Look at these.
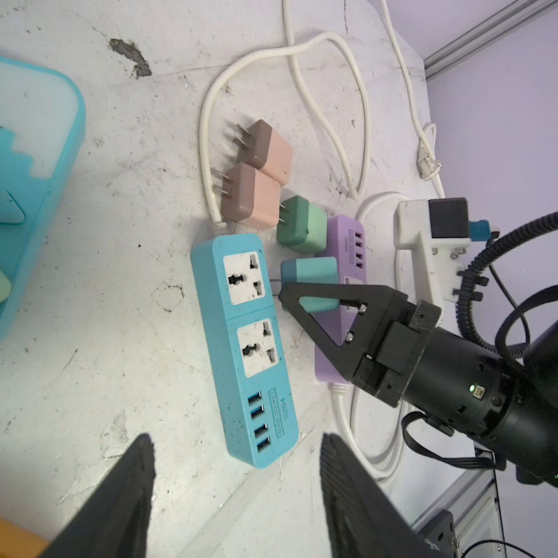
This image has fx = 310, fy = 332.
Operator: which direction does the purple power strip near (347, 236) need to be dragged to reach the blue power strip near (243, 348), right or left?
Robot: Left
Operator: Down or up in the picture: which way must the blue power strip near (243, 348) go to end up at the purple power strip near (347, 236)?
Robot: Up
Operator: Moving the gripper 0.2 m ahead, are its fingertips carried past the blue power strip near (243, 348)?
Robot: Yep
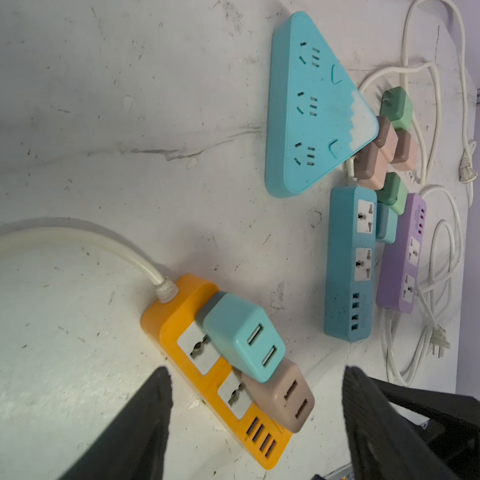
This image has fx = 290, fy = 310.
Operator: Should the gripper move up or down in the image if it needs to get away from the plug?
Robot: Up
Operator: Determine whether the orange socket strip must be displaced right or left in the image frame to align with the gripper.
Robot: Right
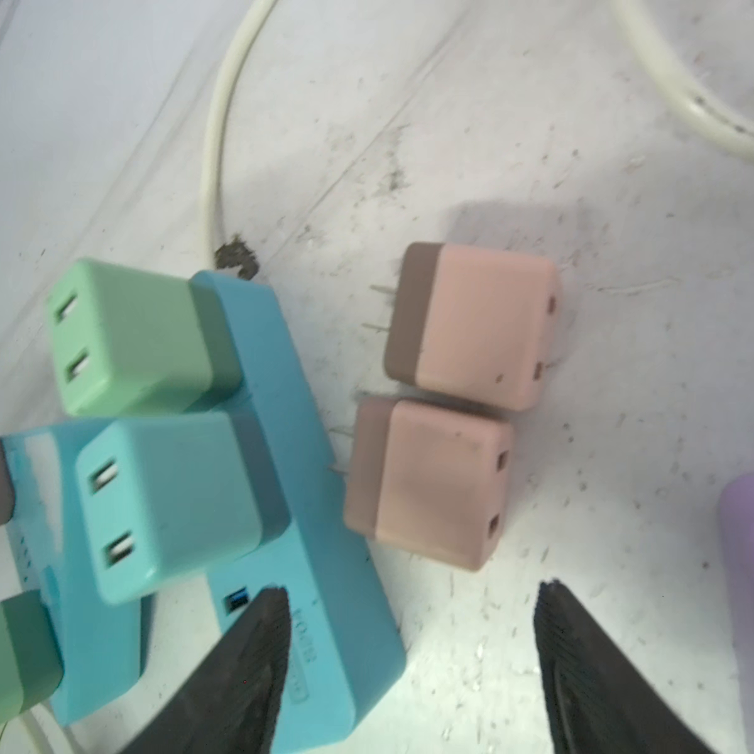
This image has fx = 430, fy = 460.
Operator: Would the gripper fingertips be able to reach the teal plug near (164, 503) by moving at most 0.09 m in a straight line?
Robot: Yep
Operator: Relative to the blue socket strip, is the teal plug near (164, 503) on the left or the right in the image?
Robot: Left
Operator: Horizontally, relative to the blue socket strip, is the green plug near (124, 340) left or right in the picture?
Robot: Left
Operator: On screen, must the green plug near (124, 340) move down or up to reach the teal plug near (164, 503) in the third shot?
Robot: Down
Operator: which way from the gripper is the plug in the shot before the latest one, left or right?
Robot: Right
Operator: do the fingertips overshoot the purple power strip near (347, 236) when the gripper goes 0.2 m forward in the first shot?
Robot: Nope
